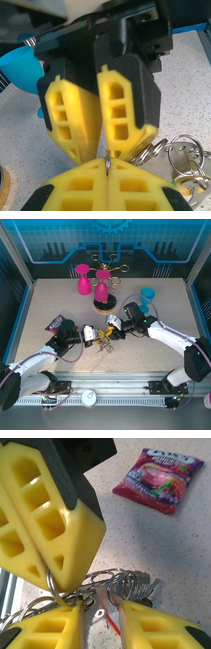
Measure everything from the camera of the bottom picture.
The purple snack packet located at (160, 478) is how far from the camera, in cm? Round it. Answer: 33
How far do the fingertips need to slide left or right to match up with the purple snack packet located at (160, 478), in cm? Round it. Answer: right: 11
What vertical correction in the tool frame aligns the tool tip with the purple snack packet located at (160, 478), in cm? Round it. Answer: up: 4
